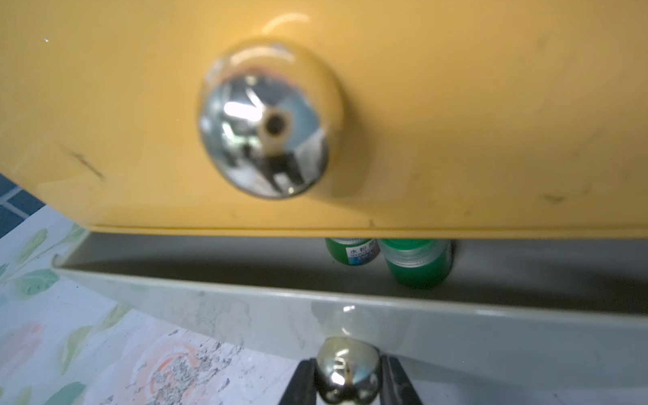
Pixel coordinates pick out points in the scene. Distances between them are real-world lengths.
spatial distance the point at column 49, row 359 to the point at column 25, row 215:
11.8 in
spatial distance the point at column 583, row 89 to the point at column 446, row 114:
0.7 in
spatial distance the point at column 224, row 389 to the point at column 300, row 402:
4.4 in
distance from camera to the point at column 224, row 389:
6.1 in
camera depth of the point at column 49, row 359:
8.0 in
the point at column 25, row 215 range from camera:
15.8 in
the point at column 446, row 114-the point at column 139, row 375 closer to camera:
the point at column 446, row 114
